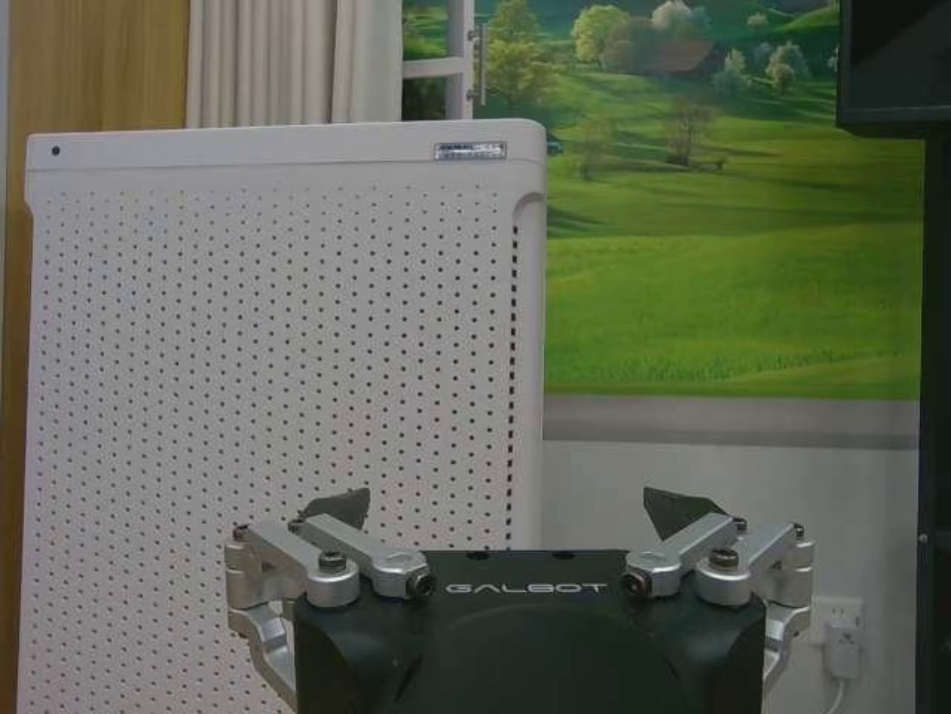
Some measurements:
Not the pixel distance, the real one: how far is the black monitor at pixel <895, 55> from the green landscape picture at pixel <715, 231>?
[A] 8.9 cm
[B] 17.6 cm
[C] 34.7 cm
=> C
